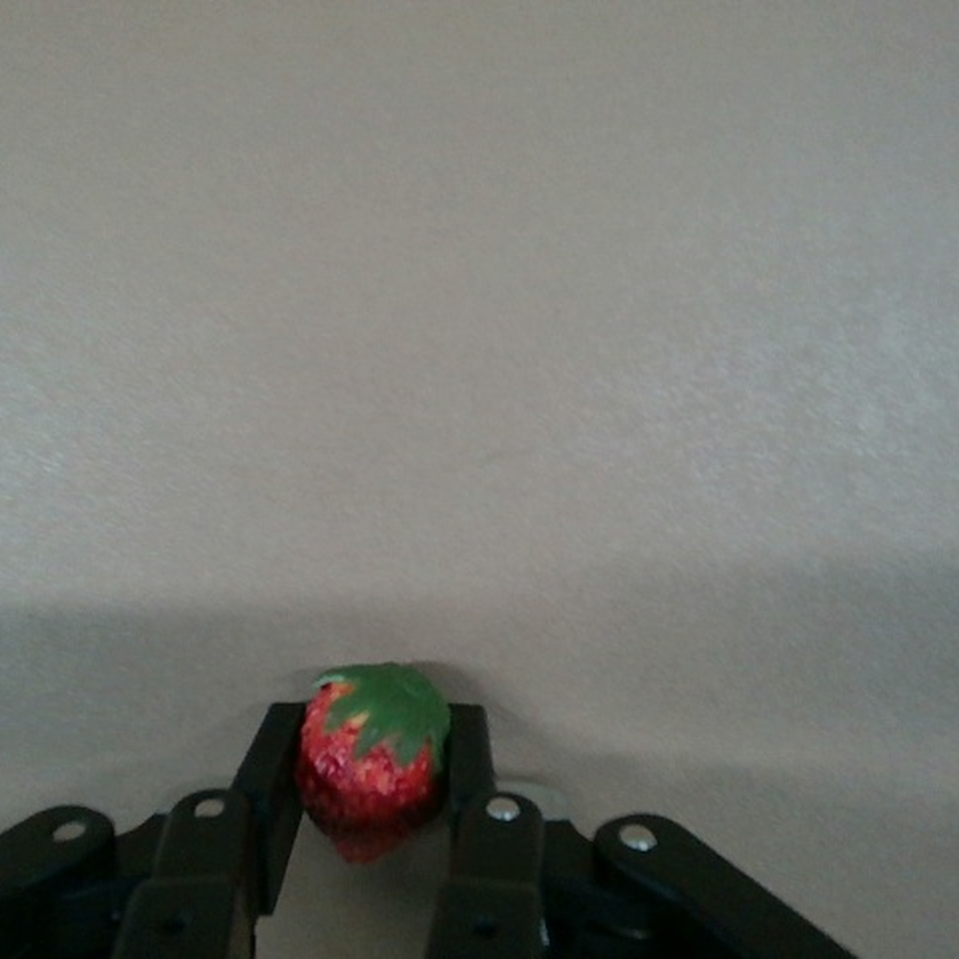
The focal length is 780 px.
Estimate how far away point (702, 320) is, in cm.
15.9
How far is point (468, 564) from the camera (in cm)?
15.9
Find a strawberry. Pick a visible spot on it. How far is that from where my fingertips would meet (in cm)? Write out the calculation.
Where the fingertips would meet: pixel (375, 780), depth ≈ 16.4 cm
Strawberry: pixel (374, 728), depth ≈ 13.1 cm
Ahead = object depth − fingertip depth = 13.1 − 16.4 = -3.3 cm
Right of the fingertips ≈ 0.2 cm
Down from the fingertips ≈ -2.2 cm
Total distance = √(ahead² + right² + down²) = √((-3.3)² + 0.2² + (-2.2)²) = 4.0 cm
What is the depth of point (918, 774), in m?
0.15
